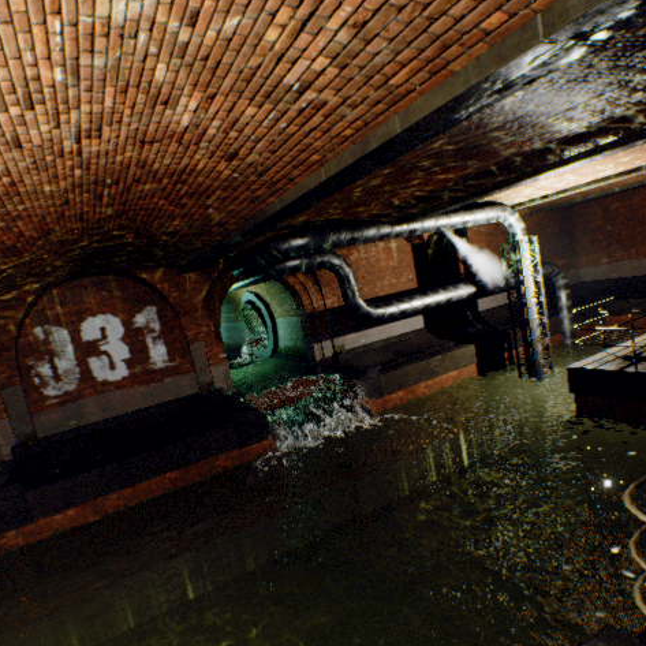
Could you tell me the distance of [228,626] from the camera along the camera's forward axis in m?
10.5

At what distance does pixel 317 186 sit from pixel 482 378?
13.4 m

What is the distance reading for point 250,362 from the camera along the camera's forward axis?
2236 cm

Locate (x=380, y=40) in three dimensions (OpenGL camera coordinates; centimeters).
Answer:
(34, 171, -283)

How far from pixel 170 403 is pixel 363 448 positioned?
625 centimetres

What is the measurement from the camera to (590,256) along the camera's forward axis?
22.5 m

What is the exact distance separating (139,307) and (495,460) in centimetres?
1361

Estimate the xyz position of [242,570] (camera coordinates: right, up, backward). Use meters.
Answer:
(-2.30, -7.01, -11.77)

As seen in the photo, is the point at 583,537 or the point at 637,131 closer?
the point at 637,131

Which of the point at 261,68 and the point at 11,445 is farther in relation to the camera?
the point at 11,445

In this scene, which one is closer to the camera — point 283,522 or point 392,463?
point 283,522

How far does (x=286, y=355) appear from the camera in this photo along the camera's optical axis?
64.0ft

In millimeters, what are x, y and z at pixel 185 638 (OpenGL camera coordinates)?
(-3475, -7940, -10257)

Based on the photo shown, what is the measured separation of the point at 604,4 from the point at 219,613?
520 inches

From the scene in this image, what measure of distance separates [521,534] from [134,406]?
11.9 meters

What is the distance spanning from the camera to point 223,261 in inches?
502

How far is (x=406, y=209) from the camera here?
10613 millimetres

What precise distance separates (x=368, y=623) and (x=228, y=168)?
1096 cm

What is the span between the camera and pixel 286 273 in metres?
12.8

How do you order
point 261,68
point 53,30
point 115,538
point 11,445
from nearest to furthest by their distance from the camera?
point 53,30 → point 261,68 → point 115,538 → point 11,445

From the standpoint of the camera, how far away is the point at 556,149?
24.2 feet

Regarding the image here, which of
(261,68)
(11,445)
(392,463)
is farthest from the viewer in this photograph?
(392,463)

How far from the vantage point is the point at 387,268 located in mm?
17246
